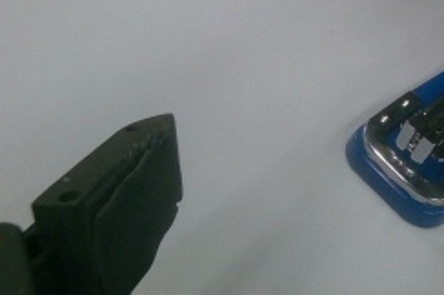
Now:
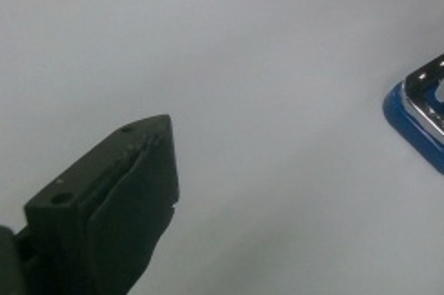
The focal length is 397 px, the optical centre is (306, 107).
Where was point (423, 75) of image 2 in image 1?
[385, 118]
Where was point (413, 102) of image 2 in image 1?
[375, 148]
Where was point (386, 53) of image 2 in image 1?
[350, 92]
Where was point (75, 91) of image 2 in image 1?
[17, 146]
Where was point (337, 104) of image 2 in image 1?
[299, 150]
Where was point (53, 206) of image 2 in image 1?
on the gripper
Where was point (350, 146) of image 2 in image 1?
[312, 195]
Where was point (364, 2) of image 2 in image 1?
[328, 39]
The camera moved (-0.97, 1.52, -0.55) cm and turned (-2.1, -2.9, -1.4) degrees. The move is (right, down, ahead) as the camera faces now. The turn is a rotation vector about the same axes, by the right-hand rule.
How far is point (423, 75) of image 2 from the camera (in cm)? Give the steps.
Same point in image 1: (385, 118)
Lens distortion: small
With the camera's turn undone = (385, 118) rotated by (2.1, 2.9, 1.4) degrees = (406, 106)
Shift in y = 106 − 75 = 31 px
Pixels from centre = 106 − 107 = -1 px
Depth = (focal length × move down − pixels from centre × move ahead) / shift = (397 × 1.52 − (-1) × (-0.55)) / 31 = (603.44 − 0.55) / 31 = 602.89 / 31 = 19.4 cm
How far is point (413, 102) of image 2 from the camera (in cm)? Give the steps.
Same point in image 1: (375, 148)
Lens distortion: small
With the camera's turn undone = (375, 148) rotated by (2.1, 2.9, 1.4) degrees = (395, 136)
Shift in y = 136 − 102 = 34 px
Pixels from centre = 136 − 107 = 29 px
Depth = (focal length × move down − pixels from centre × move ahead) / shift = (397 × 1.52 − 29 × (-0.55)) / 34 = (603.44 − (-15.95)) / 34 = 619.39 / 34 = 18.2 cm
